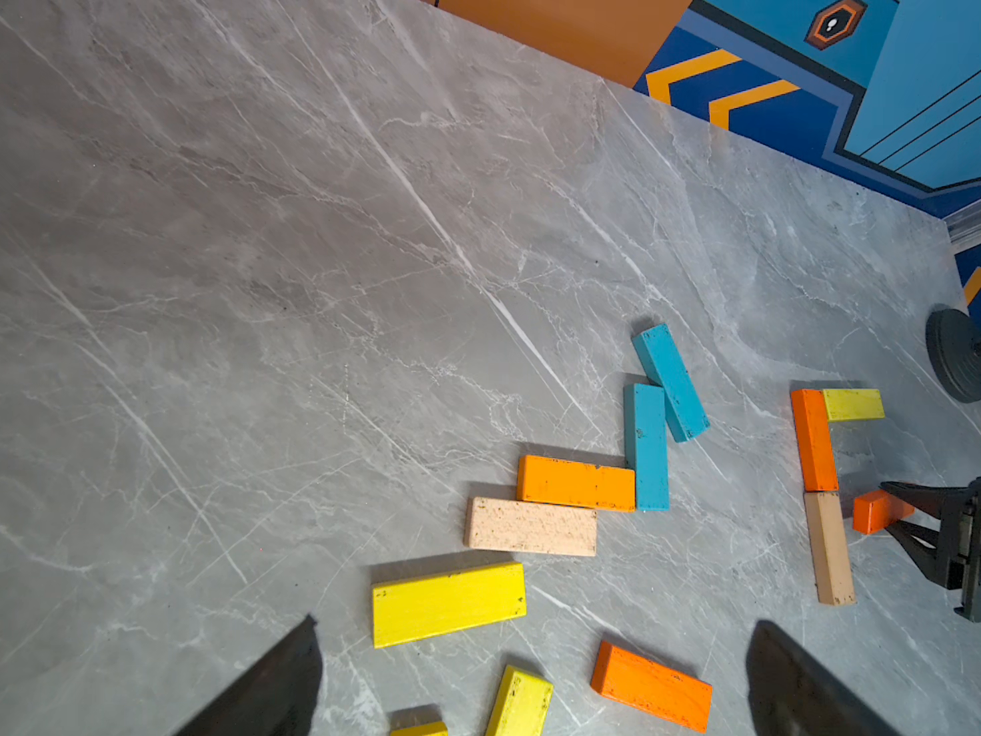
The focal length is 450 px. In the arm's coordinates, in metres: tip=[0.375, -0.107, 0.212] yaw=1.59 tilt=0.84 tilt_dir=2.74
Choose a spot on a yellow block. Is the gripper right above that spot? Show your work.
Yellow block: pixel (452, 602)
Where the gripper would land: (405, 574)
Offset right in the image ≈ 0.025 m
Offset up in the image ≈ -0.014 m
Image right, in the arm's axes = (cos(yaw), sin(yaw)) = (cos(1.59), sin(1.59)) = (-0.019, 1.000)
Image up, in the arm's axes = (-sin(yaw), cos(yaw)) = (-1.000, -0.019)
Move = offset right × image right + offset up × image up = 0.025 × (-0.019, 1.000) + (-0.014) × (-1.000, -0.019) = (0.014, 0.025) m
New position = tip + move = (0.375, -0.107) + (0.014, 0.025) = (0.389, -0.082) m
Length of the move = √(0.014² + 0.025²) = 0.029 m
Lined up (within 0.02 m)? 0.029 ≥ 0.02, so no
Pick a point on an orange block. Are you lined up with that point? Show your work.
Orange block: pixel (629, 679)
Where the gripper would land: (405, 574)
Offset right in the image ≈ 0.144 m
Offset up in the image ≈ -0.065 m
Image right, in the arm's axes = (cos(yaw), sin(yaw)) = (cos(1.59), sin(1.59)) = (-0.019, 1.000)
Image up, in the arm's axes = (-sin(yaw), cos(yaw)) = (-1.000, -0.019)
Move = offset right × image right + offset up × image up = 0.144 × (-0.019, 1.000) + (-0.065) × (-1.000, -0.019) = (0.062, 0.145) m
New position = tip + move = (0.375, -0.107) + (0.062, 0.145) = (0.437, 0.038) m
Length of the move = √(0.062² + 0.145²) = 0.158 m
Lined up (within 0.02 m)? 0.158 ≥ 0.02, so no
